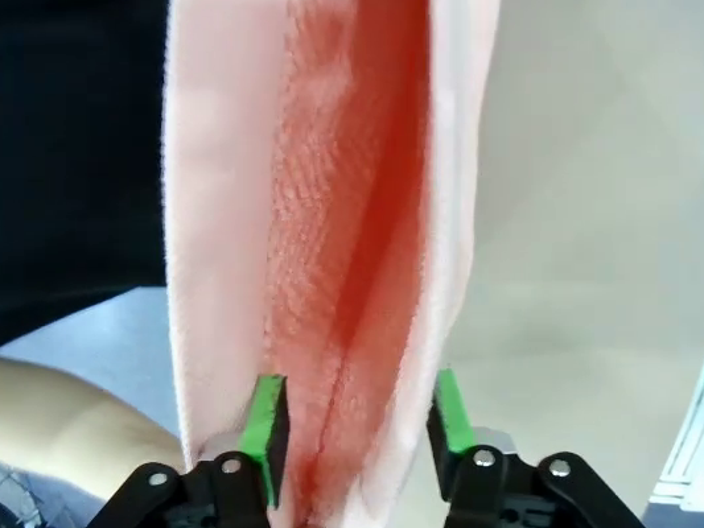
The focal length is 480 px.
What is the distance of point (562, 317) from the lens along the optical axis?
0.479 meters

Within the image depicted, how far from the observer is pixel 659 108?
396 millimetres

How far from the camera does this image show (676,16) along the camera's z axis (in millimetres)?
363

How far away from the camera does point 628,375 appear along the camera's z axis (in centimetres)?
46.6

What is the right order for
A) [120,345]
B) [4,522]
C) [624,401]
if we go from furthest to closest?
[4,522] → [120,345] → [624,401]

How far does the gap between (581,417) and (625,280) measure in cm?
17.0

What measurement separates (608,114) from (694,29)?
14.3 centimetres

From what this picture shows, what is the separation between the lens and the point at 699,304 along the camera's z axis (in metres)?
0.422

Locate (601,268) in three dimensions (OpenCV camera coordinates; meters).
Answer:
(0.260, 0.004, 0.454)

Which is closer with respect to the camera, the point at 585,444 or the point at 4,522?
the point at 585,444

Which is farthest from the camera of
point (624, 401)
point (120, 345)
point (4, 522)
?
point (4, 522)

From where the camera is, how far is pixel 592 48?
40.5cm

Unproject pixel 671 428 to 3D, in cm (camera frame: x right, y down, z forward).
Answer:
(38.0, 19.5, 45.8)

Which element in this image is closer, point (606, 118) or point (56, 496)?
point (606, 118)

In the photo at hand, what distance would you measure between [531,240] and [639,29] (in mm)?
255

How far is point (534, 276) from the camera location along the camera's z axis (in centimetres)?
48.1

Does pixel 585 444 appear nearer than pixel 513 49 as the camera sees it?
No

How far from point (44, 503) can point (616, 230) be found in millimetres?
3857

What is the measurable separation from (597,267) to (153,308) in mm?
1755

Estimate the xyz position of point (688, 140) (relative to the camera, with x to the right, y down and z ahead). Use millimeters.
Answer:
(341, -127, 392)

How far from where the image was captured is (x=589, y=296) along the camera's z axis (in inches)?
18.27

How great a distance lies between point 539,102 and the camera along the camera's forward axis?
17.21 inches

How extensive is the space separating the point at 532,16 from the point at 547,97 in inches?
3.39
